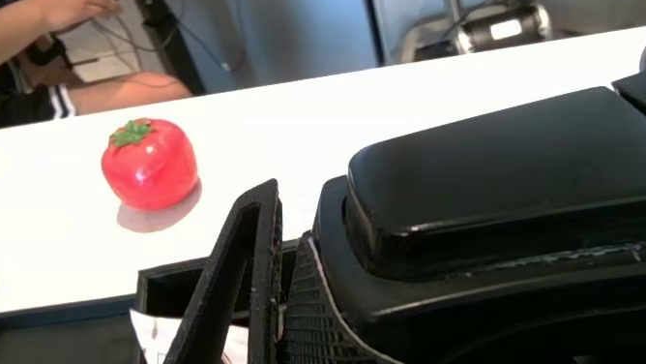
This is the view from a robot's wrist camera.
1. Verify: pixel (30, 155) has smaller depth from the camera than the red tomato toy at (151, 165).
Nope
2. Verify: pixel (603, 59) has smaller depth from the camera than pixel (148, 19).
Yep
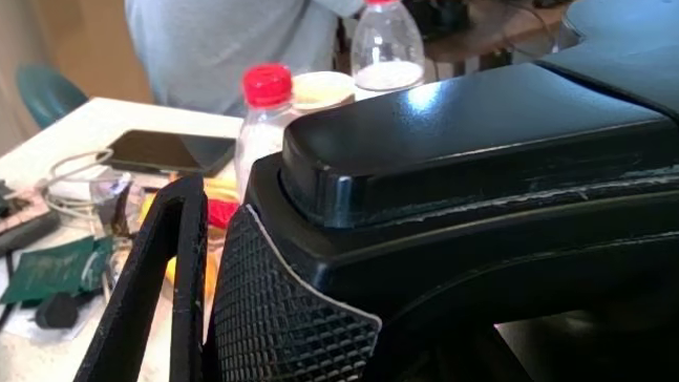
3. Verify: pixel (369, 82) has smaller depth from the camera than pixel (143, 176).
Yep
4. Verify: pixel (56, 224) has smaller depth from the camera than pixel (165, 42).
Yep
